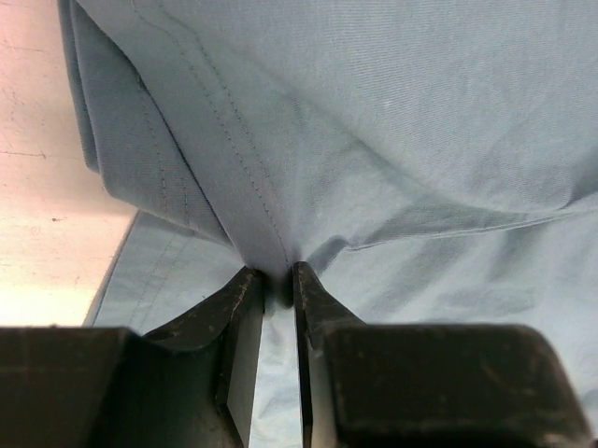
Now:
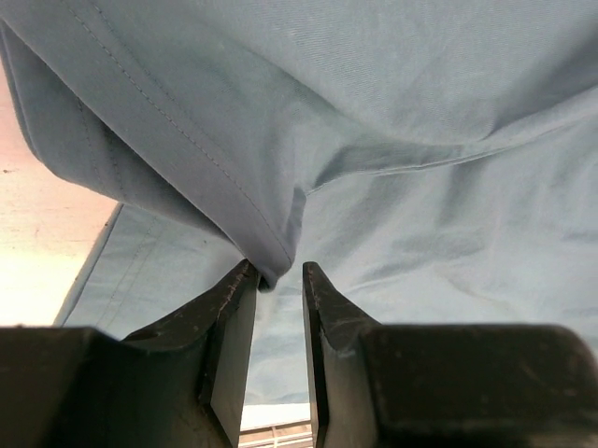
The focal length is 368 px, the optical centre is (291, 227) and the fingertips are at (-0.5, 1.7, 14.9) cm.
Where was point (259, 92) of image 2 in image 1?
[328, 142]
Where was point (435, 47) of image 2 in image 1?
[519, 114]
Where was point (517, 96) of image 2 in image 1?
[594, 165]
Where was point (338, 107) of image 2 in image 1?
[417, 176]
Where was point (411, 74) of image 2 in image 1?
[491, 140]
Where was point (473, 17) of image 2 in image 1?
[559, 85]
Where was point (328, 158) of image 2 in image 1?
[386, 217]
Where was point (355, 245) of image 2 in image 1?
[404, 300]
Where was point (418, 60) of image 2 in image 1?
[499, 126]
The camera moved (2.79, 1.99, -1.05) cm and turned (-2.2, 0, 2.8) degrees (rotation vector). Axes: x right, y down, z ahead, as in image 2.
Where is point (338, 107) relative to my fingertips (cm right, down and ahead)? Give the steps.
Same point in image 1: (417, 176)
Lens distortion: small
Corrected for the turn = (417, 176) rotated by (2.2, 0, -2.8) degrees = (415, 155)
Shift in x = 415 - 338 = 77 px
Pixels from centre = 415 - 291 = 124 px
Depth = (focal length · move right - pixels from centre · move ahead) / shift = (368 · 2.79 - 124 · (-1.05)) / 77 = (1026.72 - (-130.2)) / 77 = 1156.92 / 77 = 15.0 cm
Right of the camera = (x - centre x) · depth / focal length = (338 - 291) · 15.0 / 368 = 1.9 cm
Down from the camera = (y - centre y) · depth / focal length = (107 - 227) · 15.0 / 368 = -4.9 cm
Offset = (right, down, depth) - fingertips = (1.9, -4.9, 15.0) - (-0.5, 1.7, 14.9) = (2.4, -6.6, 0.1) cm
Between the fingers? no
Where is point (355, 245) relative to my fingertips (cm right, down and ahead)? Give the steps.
Same point in image 1: (404, 300)
Lens distortion: small
Corrected for the turn = (404, 300) rotated by (2.2, 0, -2.8) degrees = (406, 280)
Shift in x = 406 - 355 = 51 px
Pixels from centre = 406 - 291 = 115 px
Depth = (focal length · move right - pixels from centre · move ahead) / shift = (368 · 2.79 - 115 · (-1.05)) / 51 = (1026.72 - (-120.75)) / 51 = 1147.47 / 51 = 22.5 cm
Right of the camera = (x - centre x) · depth / focal length = (355 - 291) · 22.5 / 368 = 3.9 cm
Down from the camera = (y - centre y) · depth / focal length = (245 - 227) · 22.5 / 368 = 1.1 cm
Offset = (right, down, depth) - fingertips = (3.9, 1.1, 22.5) - (-0.5, 1.7, 14.9) = (4.4, -0.6, 7.6) cm
Between the fingers? no
